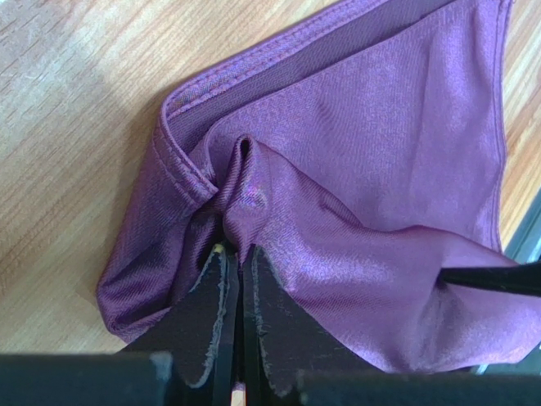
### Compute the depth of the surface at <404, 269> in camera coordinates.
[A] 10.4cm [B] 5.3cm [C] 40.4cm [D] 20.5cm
[D]

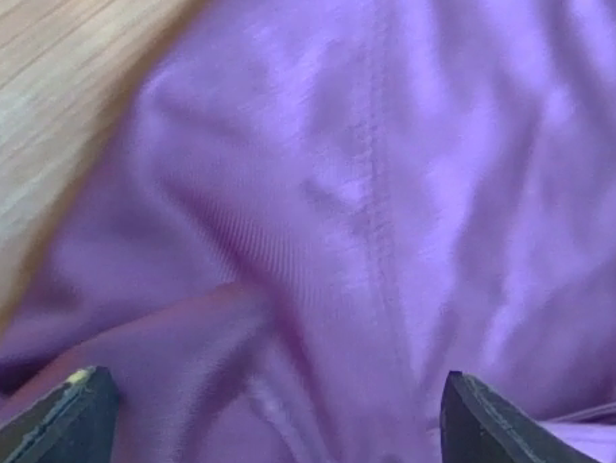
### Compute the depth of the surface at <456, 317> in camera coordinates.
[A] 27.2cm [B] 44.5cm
[A]

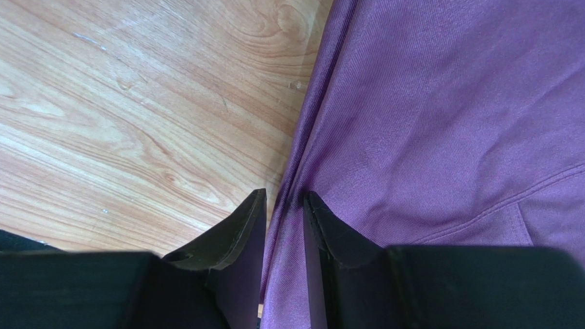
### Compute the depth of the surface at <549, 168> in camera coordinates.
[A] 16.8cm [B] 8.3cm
[A]

